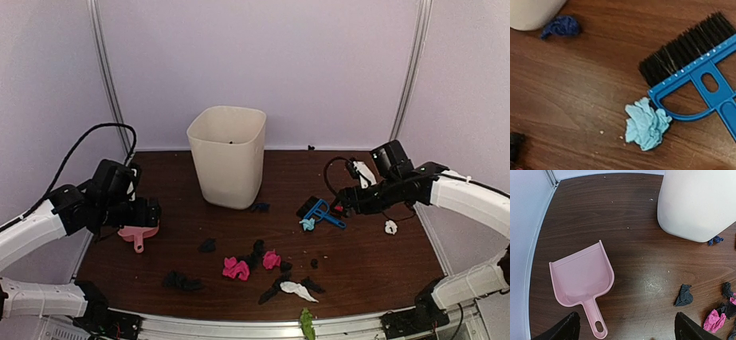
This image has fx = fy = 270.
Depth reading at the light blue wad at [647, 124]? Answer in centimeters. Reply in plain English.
23.3 centimeters or so.
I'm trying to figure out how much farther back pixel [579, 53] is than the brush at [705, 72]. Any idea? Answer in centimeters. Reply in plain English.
Just about 6.6 centimeters.
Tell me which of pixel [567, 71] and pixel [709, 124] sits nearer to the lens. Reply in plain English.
pixel [709, 124]
